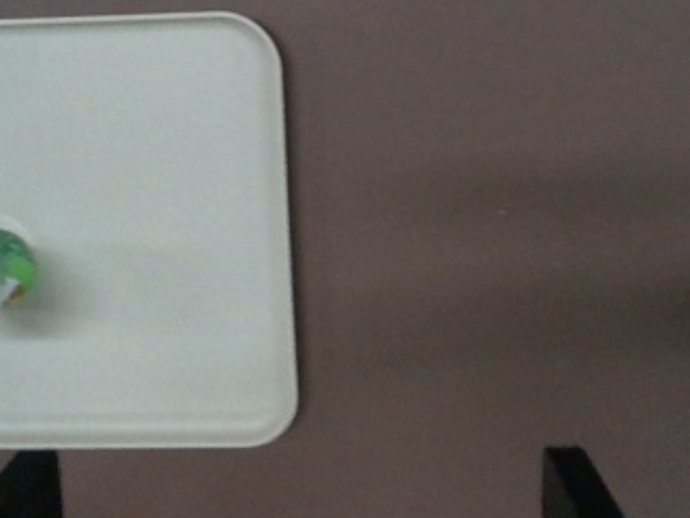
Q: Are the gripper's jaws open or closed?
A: open
Q: In terms of depth, which comes first from the camera: the surface at (x=375, y=514) or the surface at (x=467, y=82)? Answer in a sentence.
A: The surface at (x=467, y=82) is nearer.
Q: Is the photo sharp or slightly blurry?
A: slightly blurry
Q: How far from the camera would you say the tray at (x=179, y=150) is? Answer in m. Tell me briefly.
A: Somewhere near 0.485 m.
Q: How much distance separates the camera from the surface at (x=226, y=82)? Answer in m. Tell me briefly.
A: Approximately 0.472 m.
Q: Depth comparison between the surface at (x=688, y=47) and the surface at (x=203, y=467): which is farther? Answer in a sentence.
A: The surface at (x=203, y=467) is farther.
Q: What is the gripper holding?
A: The gripper isn't holding anything.
